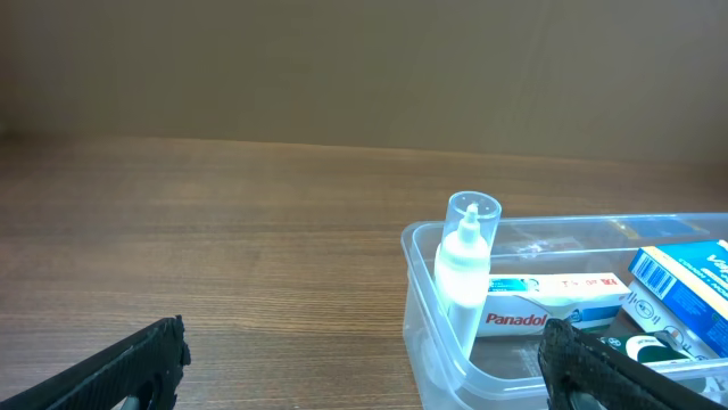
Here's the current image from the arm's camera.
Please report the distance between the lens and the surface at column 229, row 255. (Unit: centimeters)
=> 36.8 centimeters, roughly.
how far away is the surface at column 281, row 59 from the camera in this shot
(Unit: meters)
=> It's 0.532 meters away.
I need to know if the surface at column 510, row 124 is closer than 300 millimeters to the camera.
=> Nope
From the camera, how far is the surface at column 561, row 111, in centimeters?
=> That's 59.2 centimeters.
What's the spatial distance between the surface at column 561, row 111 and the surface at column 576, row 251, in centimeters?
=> Just about 36.3 centimeters.
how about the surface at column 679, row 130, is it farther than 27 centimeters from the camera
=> Yep
